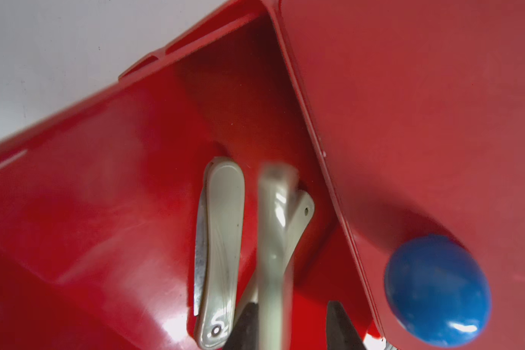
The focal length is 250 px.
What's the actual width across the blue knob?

3.0 cm

